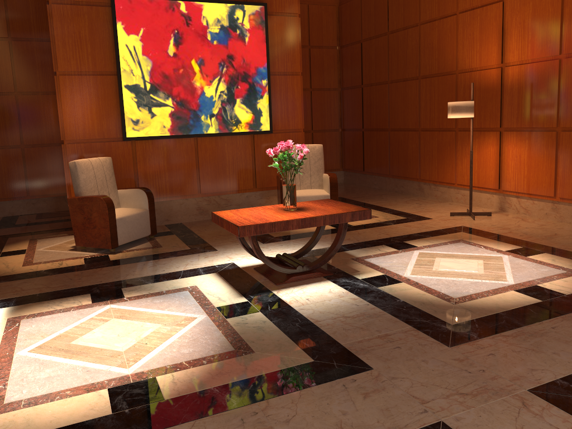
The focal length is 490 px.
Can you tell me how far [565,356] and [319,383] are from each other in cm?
132

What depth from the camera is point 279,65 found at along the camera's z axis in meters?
6.89

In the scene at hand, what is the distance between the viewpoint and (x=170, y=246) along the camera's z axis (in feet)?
17.6

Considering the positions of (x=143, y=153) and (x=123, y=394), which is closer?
(x=123, y=394)

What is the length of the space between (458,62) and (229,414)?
20.0 ft

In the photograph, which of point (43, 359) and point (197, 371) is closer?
point (197, 371)

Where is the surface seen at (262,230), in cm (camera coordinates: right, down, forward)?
(-18, 27, 372)

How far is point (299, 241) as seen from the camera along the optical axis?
5.33 metres

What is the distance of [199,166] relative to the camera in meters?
6.60

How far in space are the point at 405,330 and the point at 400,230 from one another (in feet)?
8.92

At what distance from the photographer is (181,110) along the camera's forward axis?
6.35 metres

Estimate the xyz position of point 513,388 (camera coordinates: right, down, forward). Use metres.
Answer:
(1.07, 0.91, 2.32)

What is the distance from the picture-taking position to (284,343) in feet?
9.51

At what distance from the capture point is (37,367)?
273 cm

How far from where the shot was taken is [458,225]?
228 inches

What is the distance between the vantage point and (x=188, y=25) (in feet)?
20.5

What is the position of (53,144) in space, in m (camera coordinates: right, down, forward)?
(-3.68, -0.79, 7.84)

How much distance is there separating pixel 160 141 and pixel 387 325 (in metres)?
4.23

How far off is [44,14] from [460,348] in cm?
760

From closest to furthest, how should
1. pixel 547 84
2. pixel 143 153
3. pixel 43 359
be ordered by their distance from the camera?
pixel 43 359
pixel 547 84
pixel 143 153

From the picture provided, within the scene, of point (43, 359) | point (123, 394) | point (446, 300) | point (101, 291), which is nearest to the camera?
point (123, 394)

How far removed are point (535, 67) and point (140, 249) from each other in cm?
496

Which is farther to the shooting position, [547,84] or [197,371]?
[547,84]
